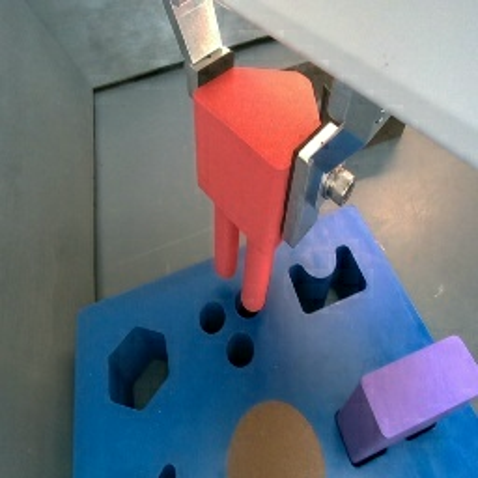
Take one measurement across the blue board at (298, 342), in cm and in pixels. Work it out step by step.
Real size ~ 23.9 cm
Opposite edges: (77, 342), (430, 342)
Size in the image = 430 - 77 = 353 px
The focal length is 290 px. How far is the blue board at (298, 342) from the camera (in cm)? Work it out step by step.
Distance from the camera = focal length * real size / size in the image = 290 * 23.9 / 353 = 19.6 cm
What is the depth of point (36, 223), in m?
0.259
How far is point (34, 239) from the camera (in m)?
0.251
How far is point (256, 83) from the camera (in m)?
0.134
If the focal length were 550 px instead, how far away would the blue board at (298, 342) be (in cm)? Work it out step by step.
Distance from the camera = focal length * real size / size in the image = 550 * 23.9 / 353 = 37.2 cm
